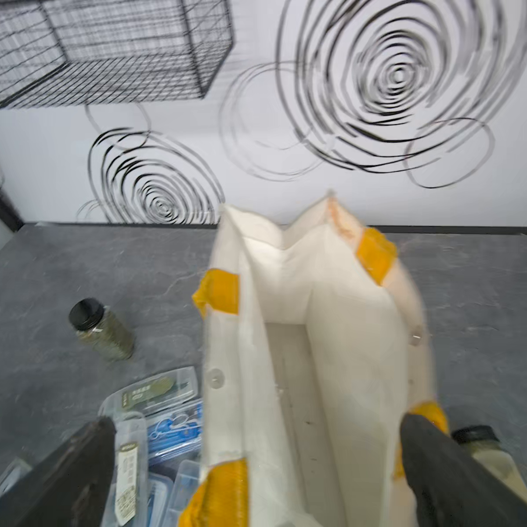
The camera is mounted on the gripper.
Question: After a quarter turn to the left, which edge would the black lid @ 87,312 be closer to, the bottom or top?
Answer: bottom

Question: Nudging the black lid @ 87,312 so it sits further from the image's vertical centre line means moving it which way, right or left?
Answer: left

